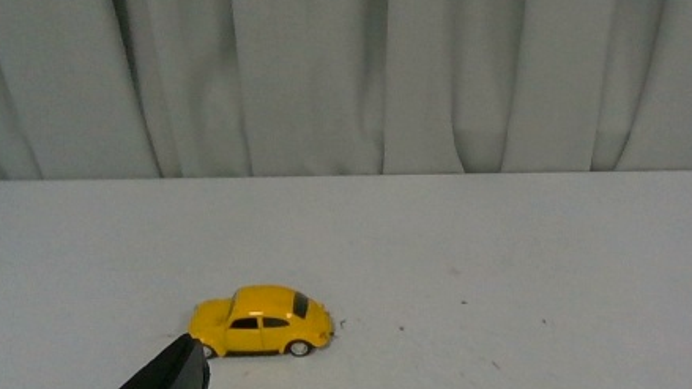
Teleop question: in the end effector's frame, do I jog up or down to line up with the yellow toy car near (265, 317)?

Move down.

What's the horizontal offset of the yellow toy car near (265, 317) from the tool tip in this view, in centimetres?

8.6 centimetres to the left or so.

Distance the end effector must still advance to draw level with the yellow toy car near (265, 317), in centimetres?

24.8 centimetres more.

